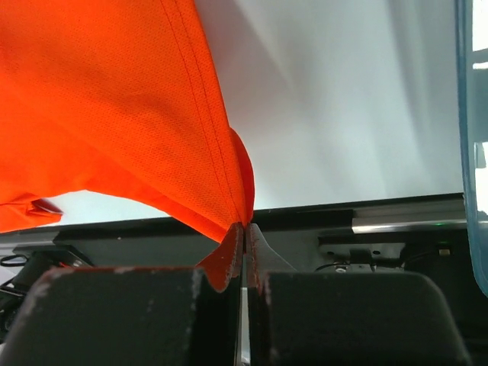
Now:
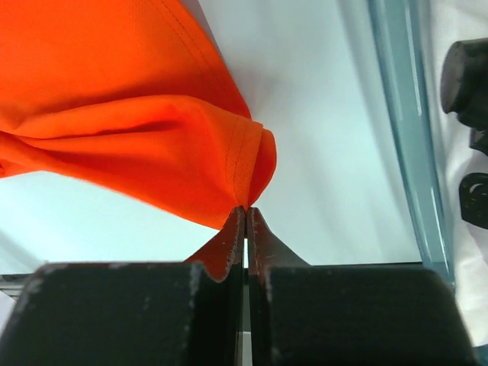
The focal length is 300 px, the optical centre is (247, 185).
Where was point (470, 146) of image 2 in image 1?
out of view
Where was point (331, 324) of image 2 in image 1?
on the gripper
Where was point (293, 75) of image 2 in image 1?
out of view
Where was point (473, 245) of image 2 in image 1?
out of view
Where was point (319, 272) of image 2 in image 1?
on the gripper
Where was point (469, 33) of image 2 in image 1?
out of view
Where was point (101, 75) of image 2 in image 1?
out of view
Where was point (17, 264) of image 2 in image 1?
out of view
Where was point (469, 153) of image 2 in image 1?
out of view
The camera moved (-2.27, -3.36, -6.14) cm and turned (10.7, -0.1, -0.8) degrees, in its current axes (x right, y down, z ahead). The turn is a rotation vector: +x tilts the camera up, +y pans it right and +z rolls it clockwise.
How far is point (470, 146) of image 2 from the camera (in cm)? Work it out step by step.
Same point in image 1: out of view, so can't triangulate
Depth by eye ≈ 13.8 cm
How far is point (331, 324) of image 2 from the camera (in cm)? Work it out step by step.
Same point in image 1: it moves with the camera, so can't triangulate
Depth by eye ≈ 3.0 cm
